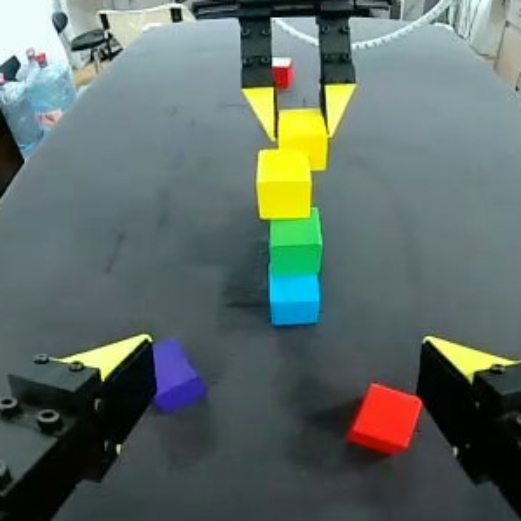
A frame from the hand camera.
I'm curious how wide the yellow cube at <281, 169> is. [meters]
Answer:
0.030 meters, roughly.
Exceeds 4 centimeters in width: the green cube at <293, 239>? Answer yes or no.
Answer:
no
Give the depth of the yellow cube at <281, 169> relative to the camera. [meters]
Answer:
Depth: 0.210 meters.
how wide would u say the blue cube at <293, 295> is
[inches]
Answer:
About 1.2 inches.
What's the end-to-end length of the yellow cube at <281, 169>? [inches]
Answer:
Estimated 1.7 inches.
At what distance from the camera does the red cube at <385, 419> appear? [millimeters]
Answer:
Estimated at 163 millimeters.
